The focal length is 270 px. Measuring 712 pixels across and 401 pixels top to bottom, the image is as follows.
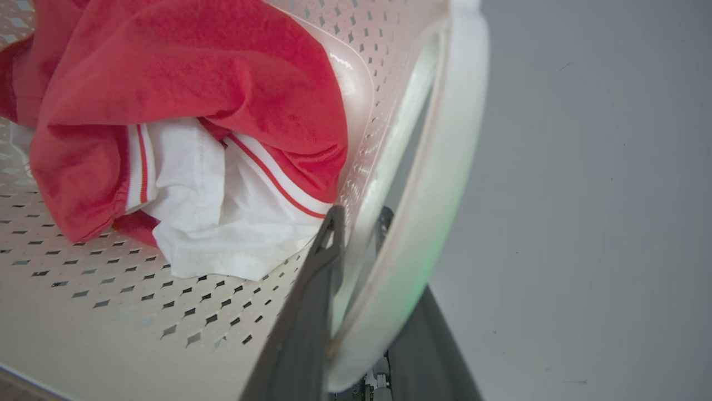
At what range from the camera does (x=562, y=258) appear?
34.2 cm

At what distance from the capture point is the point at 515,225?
0.34 metres

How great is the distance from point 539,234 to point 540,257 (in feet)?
0.09

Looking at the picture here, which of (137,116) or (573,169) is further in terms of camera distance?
(573,169)

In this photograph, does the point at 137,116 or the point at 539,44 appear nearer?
the point at 137,116

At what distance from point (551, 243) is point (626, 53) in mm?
296

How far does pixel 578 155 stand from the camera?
0.34 meters

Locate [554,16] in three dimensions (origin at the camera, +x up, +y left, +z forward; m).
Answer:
(0.254, -0.282, 0.372)

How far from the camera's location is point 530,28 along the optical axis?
14.58 inches

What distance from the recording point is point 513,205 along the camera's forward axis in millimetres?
343

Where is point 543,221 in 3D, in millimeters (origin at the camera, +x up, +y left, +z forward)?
(-30, -240, 344)

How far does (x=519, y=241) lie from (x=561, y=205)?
2.91 inches

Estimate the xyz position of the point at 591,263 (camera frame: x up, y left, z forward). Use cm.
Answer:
(-8.5, -30.3, 34.2)

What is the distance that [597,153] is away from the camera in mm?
343

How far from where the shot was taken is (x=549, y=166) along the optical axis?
1.126ft

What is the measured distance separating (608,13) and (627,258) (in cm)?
34.3

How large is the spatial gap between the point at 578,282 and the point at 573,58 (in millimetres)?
301

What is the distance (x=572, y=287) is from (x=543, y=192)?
124mm

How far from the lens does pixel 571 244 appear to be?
1.130ft

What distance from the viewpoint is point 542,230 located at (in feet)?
1.13
